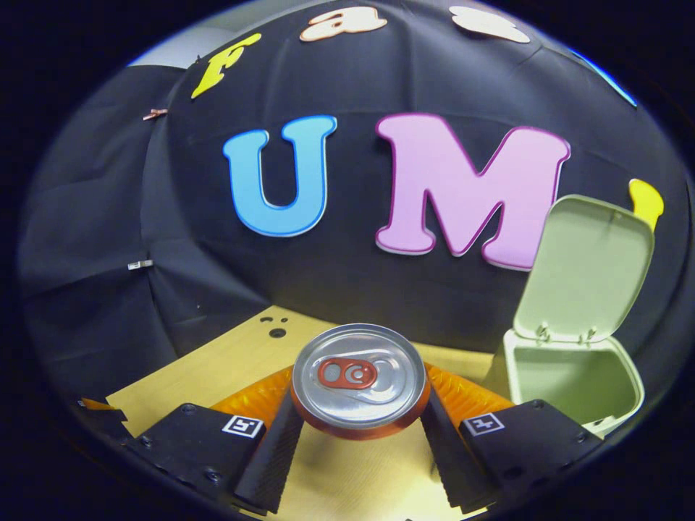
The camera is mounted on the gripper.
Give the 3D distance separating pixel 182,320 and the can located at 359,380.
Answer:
93.4 cm.
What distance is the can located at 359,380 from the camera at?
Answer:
7.7 cm.
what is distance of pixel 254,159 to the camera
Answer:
46.3 cm.
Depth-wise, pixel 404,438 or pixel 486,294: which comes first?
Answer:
Pixel 404,438.
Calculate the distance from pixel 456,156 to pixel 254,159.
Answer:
42.7 cm.
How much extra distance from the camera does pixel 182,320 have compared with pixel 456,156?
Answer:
39.1 cm.
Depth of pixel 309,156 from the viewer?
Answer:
42.3 cm.
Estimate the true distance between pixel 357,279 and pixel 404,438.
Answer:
41.3 cm.
